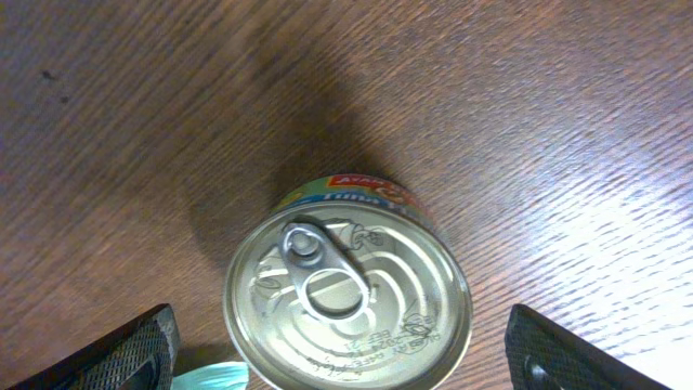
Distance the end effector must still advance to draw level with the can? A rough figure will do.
1 centimeter
